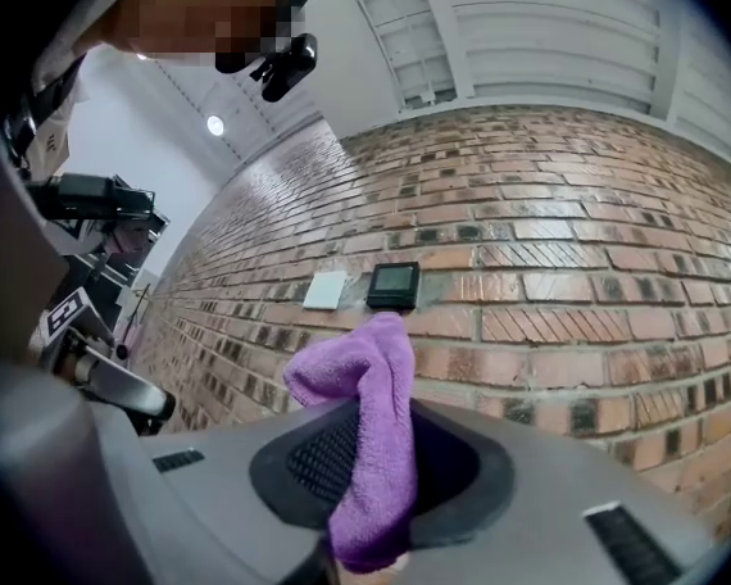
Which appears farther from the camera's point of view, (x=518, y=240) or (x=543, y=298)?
(x=518, y=240)

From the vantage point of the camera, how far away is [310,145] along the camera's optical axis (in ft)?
4.333

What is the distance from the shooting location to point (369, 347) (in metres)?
0.109

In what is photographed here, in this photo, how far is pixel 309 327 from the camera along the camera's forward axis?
38.4cm

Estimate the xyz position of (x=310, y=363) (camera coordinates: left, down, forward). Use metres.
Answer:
(0.035, 0.044, 0.116)

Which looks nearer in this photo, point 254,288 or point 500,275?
point 500,275

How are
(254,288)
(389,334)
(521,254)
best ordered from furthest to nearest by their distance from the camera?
(254,288) > (521,254) > (389,334)

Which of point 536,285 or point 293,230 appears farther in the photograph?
point 293,230

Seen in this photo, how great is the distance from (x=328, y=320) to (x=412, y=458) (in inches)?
11.99

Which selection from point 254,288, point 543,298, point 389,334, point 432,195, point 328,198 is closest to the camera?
point 389,334

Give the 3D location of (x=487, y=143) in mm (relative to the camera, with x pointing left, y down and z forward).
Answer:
(-375, -483, 459)

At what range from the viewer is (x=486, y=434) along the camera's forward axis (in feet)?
0.185

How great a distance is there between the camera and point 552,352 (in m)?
0.179

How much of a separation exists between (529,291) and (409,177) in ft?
1.461

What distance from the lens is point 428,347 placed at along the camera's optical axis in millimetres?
263

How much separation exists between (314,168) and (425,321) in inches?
38.94

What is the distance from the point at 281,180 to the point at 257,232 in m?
0.524

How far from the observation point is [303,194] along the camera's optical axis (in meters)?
0.765

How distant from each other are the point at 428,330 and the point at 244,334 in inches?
18.97

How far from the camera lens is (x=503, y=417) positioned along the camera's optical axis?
177 millimetres

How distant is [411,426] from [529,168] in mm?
603

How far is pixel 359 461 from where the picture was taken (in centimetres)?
8.2

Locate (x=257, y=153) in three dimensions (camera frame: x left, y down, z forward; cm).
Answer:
(254.8, -321.0, 370.2)
